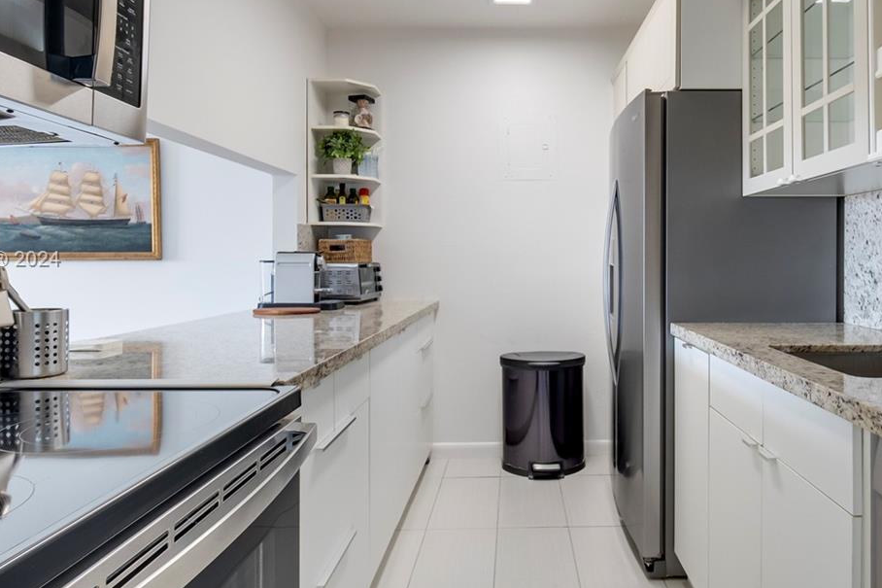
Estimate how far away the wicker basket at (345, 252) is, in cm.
345.8
